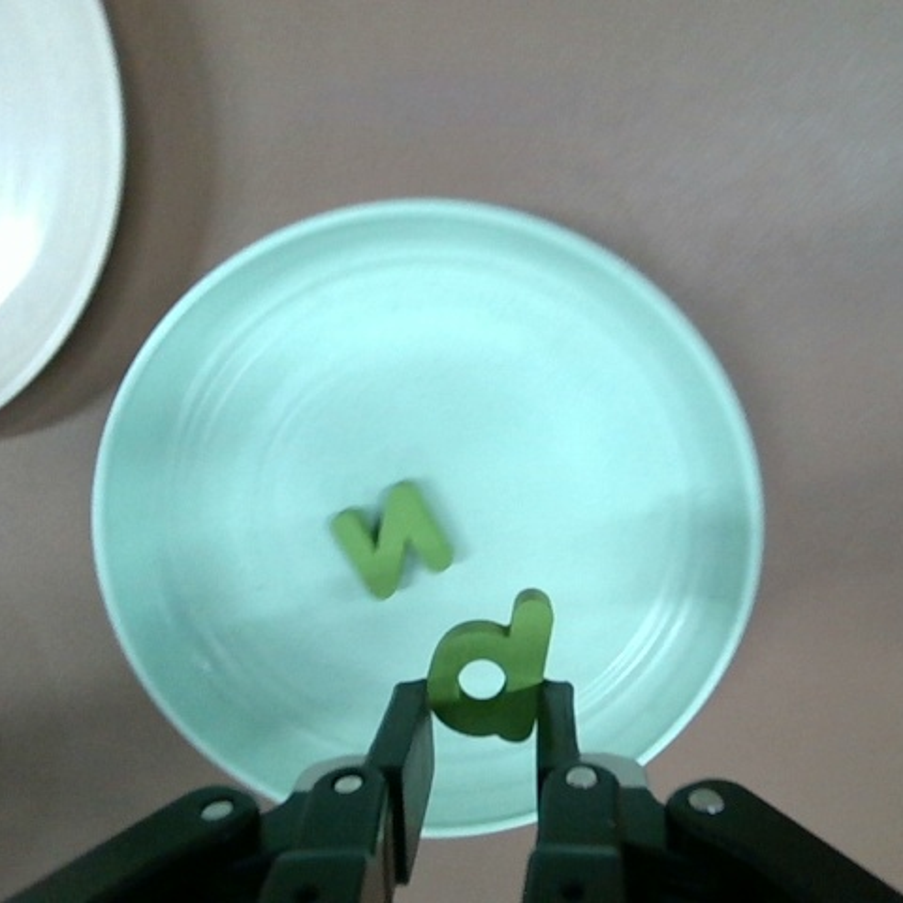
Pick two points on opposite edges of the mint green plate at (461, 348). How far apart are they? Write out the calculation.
True span ≈ 19.8 cm
Edges: (92, 525), (754, 457)
Span in pixels = √((754 - 92)² + (525 - 457)²) = 665 px
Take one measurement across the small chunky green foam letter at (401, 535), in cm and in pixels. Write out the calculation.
True span ≈ 3.0 cm
Edges: (351, 561), (435, 519)
Span in pixels = √((435 - 351)² + (561 - 519)²) = 94 px
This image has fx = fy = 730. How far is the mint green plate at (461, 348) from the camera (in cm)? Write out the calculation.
Depth = focal length · true span / span in pixels = 730 · 19.8 / 665 = 21.7 cm
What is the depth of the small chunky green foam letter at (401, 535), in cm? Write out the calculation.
Depth = focal length · true span / span in pixels = 730 · 3.0 / 94 = 23.3 cm
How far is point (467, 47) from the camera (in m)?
0.216
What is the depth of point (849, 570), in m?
0.255
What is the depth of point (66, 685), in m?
0.257
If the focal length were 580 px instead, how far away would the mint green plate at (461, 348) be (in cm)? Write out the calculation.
Depth = focal length · true span / span in pixels = 580 · 19.8 / 665 = 17.3 cm
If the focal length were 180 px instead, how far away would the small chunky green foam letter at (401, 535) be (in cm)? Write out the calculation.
Depth = focal length · true span / span in pixels = 180 · 3.0 / 94 = 5.7 cm
